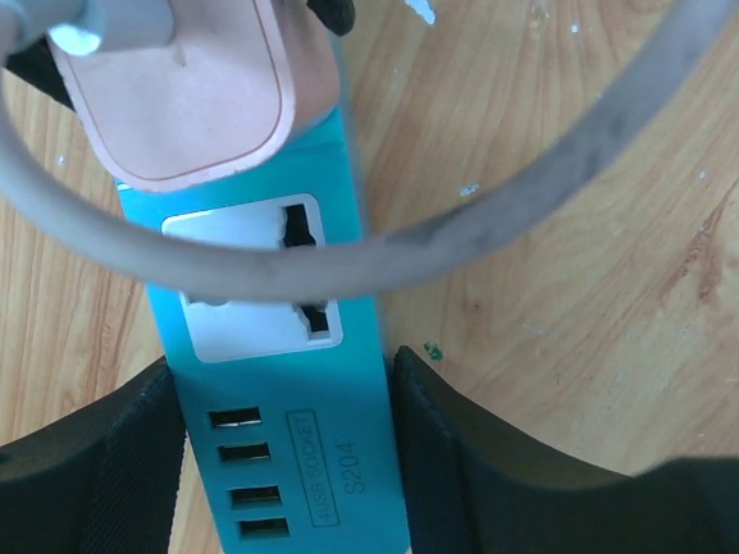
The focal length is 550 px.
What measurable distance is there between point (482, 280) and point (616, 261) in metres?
0.031

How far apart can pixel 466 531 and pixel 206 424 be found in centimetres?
7.1

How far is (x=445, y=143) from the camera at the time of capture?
0.134 m

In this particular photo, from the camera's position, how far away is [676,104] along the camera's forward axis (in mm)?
126

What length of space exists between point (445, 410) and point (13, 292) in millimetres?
141

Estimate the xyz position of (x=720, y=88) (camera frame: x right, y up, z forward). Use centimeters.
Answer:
(7.4, 4.0, 12.4)

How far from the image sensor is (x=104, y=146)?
0.210ft

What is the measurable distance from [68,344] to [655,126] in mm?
171

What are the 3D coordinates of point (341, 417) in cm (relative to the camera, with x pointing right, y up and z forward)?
(-0.7, -3.2, 12.3)

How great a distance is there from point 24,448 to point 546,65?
12.5cm

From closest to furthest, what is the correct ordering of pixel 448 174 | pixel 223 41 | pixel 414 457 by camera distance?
pixel 223 41 < pixel 414 457 < pixel 448 174

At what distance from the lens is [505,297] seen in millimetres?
144

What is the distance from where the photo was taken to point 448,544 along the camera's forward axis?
0.276ft

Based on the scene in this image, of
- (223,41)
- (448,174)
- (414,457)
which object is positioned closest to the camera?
(223,41)

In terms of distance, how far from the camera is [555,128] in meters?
0.130

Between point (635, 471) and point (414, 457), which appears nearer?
point (414, 457)

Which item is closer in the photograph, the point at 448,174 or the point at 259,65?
the point at 259,65

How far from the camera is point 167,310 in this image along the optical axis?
11.8 centimetres

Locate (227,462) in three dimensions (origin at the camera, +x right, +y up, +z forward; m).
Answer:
(-0.034, -0.044, 0.128)

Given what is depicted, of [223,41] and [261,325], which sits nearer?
[223,41]

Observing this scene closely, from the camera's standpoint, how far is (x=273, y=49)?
6.0cm

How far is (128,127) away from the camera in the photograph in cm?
6.3

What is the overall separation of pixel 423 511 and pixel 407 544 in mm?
33
